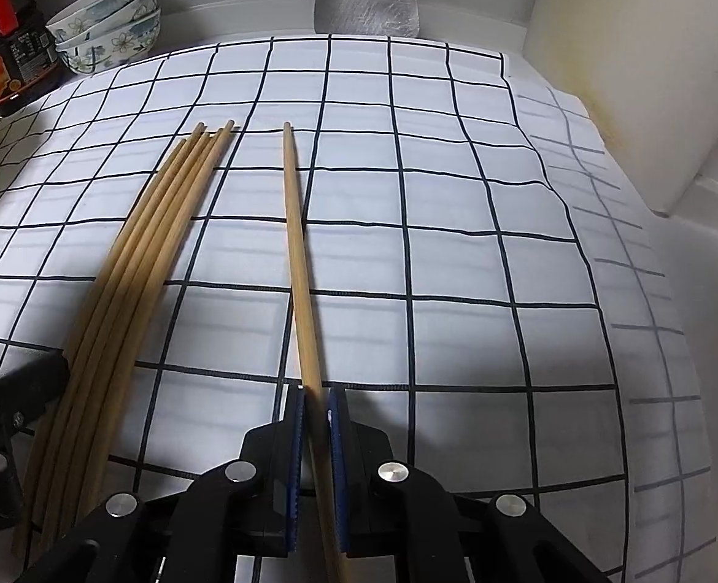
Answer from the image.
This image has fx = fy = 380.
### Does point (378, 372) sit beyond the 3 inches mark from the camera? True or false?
true

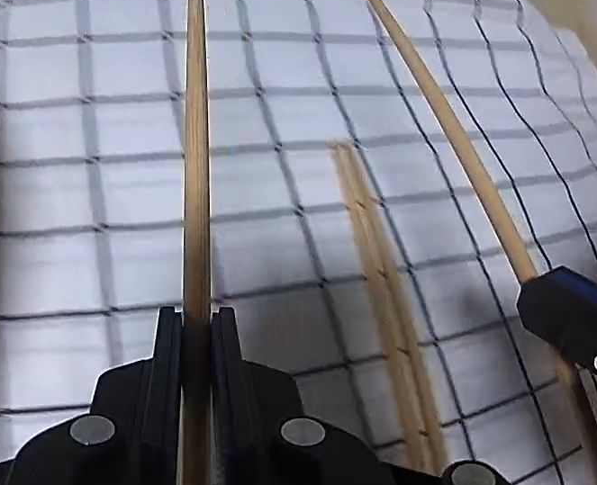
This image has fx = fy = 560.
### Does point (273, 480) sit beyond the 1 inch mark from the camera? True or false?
true

